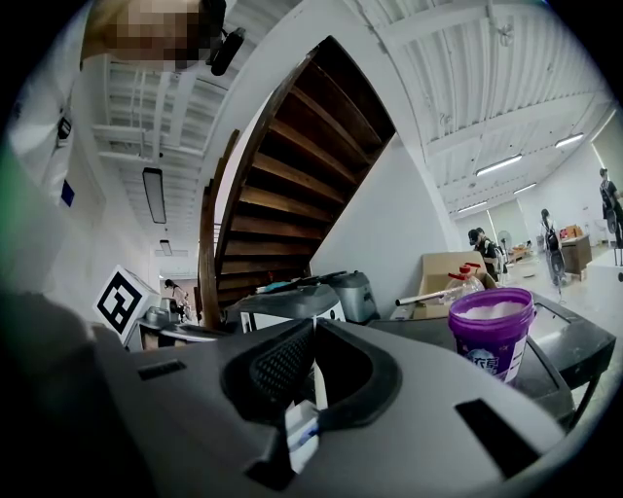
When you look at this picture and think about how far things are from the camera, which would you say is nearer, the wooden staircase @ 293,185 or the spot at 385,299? the wooden staircase @ 293,185
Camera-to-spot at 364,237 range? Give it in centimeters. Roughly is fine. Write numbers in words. one hundred sixty-five centimetres
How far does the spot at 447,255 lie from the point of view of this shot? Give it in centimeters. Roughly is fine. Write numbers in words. one hundred eight centimetres
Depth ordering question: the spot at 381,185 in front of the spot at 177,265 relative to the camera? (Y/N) Y
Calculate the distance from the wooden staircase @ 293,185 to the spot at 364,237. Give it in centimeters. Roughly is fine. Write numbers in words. ninety-seven centimetres
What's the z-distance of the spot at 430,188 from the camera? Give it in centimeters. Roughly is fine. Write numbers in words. one hundred thirty-six centimetres
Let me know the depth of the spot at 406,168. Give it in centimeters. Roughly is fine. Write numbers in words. one hundred thirty-four centimetres
